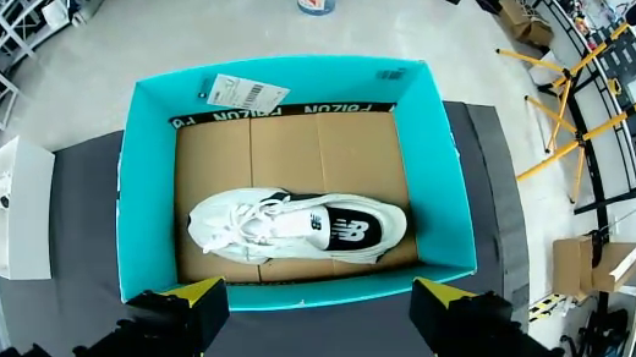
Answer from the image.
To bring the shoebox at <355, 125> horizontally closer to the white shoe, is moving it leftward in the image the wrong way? no
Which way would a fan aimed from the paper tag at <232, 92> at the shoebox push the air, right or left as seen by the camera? right
